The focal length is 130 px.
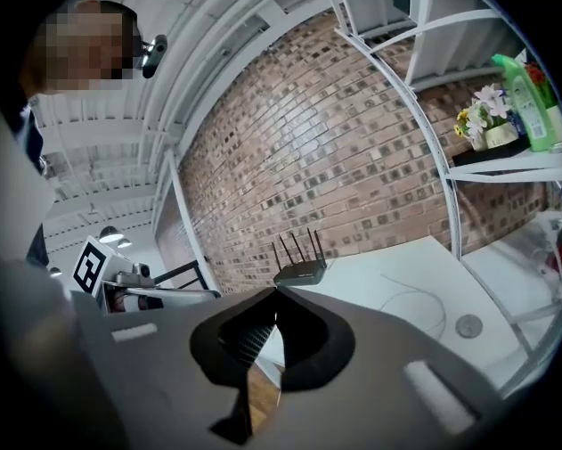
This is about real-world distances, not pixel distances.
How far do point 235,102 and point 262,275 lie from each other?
4.803 feet

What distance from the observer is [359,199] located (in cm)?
60.0

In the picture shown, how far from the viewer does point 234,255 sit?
4.203 ft

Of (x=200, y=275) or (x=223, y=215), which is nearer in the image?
(x=223, y=215)

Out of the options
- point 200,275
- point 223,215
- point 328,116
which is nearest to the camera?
point 328,116

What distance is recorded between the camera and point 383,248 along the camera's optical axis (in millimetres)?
586

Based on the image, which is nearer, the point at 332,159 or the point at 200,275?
the point at 332,159

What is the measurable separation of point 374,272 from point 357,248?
218mm

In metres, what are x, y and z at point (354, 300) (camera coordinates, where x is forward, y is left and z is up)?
(0.371, -0.234, -0.244)

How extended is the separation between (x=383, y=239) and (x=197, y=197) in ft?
5.87

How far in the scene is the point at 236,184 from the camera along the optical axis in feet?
3.36

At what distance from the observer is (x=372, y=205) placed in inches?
22.55

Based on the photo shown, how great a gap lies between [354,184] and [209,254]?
1.74 meters

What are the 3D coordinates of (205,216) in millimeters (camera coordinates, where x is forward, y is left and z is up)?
(1435, 875, 90)

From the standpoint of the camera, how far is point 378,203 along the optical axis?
0.56 metres

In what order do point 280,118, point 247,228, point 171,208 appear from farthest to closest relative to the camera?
1. point 171,208
2. point 247,228
3. point 280,118

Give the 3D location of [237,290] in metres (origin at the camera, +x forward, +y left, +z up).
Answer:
(1.457, 0.510, -0.766)

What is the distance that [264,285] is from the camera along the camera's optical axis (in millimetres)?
1155

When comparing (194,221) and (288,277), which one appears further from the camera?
(194,221)

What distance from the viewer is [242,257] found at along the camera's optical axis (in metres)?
1.22

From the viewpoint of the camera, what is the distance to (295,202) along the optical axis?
0.79 metres

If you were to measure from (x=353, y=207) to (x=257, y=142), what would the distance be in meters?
0.73

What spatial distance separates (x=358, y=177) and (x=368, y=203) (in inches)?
5.24
